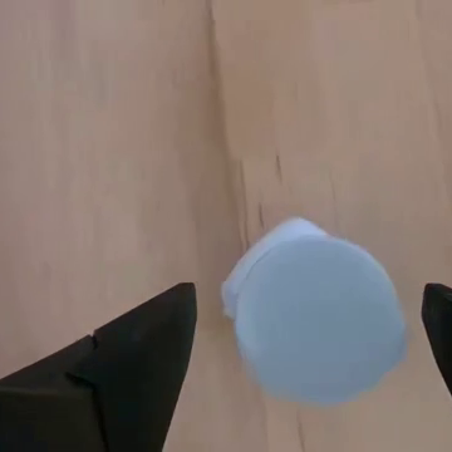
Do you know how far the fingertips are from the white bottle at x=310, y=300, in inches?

0.5

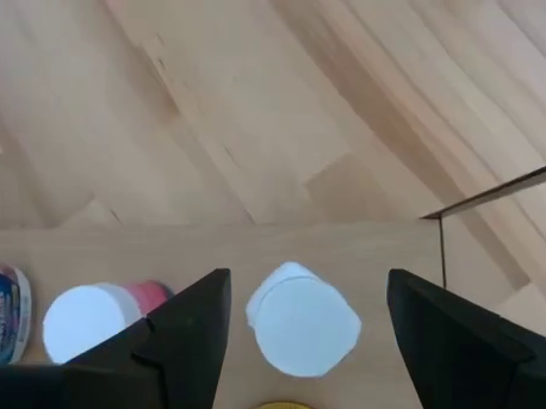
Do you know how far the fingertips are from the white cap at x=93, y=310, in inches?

4.2

